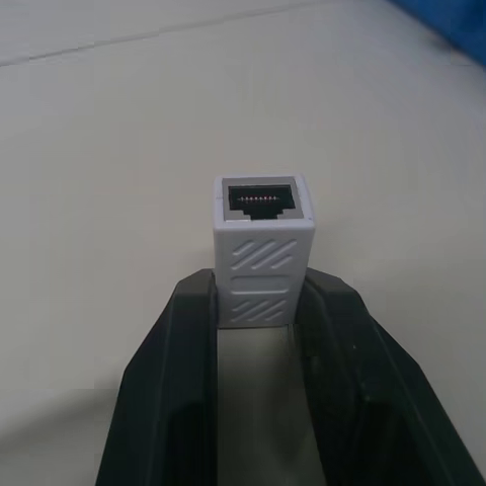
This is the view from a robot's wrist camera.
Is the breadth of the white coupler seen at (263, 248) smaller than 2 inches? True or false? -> true
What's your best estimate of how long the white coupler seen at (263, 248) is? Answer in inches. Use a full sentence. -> The maximum extent of the white coupler seen at (263, 248) is roughly 1.4 inches.
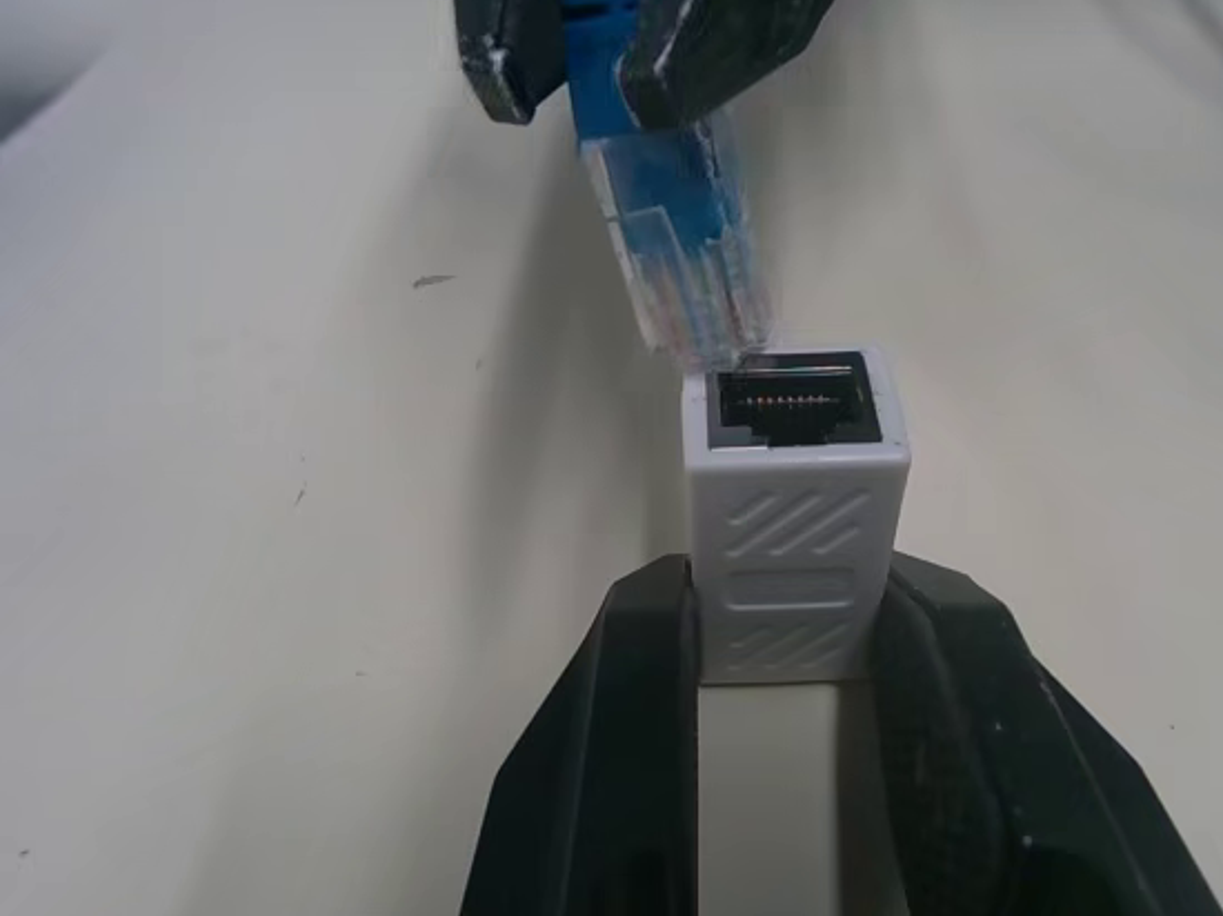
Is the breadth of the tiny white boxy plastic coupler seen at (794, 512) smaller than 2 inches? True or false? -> true
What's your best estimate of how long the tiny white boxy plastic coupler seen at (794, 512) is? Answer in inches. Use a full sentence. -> The maximum extent of the tiny white boxy plastic coupler seen at (794, 512) is roughly 1.4 inches.
